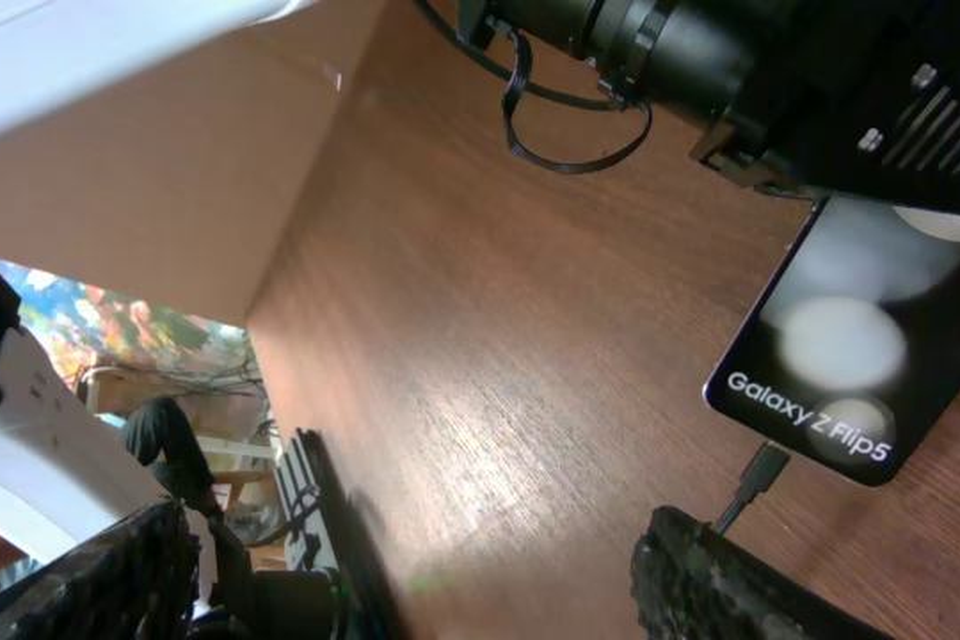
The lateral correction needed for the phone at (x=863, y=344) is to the right.
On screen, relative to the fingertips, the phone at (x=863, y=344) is higher.
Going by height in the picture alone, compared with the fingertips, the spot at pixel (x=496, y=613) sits lower.
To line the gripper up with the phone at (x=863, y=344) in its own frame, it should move 159 mm right and 23 mm down.
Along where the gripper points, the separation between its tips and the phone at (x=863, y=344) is 114 mm.
